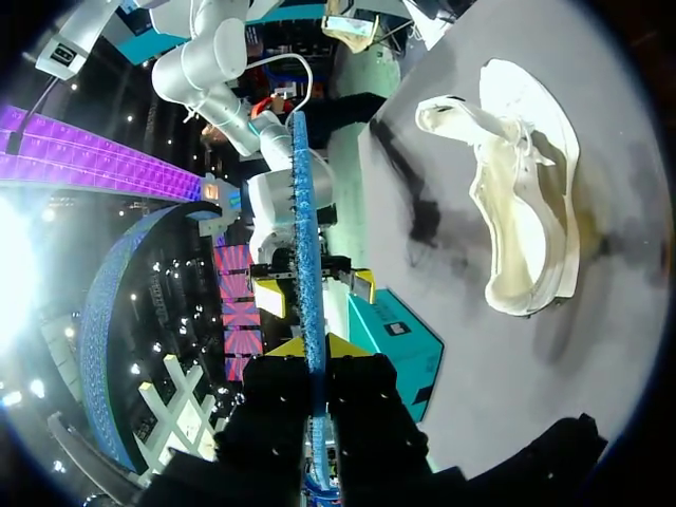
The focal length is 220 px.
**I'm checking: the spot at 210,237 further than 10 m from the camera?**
No

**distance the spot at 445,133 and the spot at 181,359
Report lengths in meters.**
Approx. 6.41 m

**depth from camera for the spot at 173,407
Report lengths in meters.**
Approx. 3.08 m

